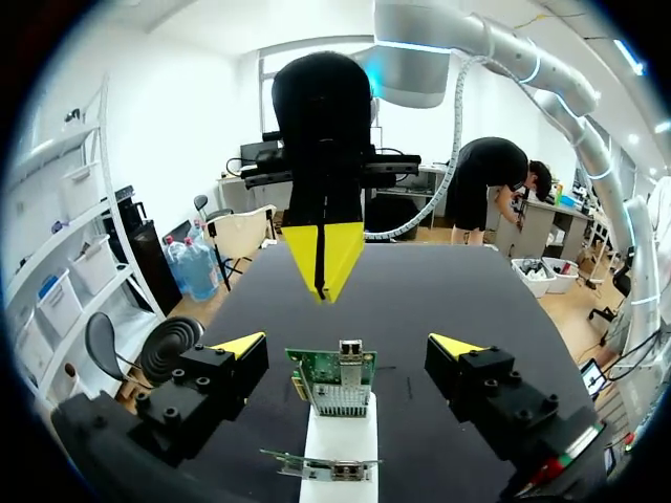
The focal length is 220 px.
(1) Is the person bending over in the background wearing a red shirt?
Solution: No, the person bending over is wearing a black shirt.
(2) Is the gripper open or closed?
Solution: It is open.
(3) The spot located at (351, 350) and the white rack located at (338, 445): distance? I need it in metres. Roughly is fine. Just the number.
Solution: 0.15
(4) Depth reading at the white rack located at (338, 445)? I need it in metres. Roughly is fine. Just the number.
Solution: 0.18
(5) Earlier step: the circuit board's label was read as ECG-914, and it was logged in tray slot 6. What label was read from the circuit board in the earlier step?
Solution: ECG-914
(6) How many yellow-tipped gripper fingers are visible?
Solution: There are three yellow-tipped gripper fingers visible.
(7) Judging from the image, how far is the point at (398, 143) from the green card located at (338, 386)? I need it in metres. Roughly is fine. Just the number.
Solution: 2.95
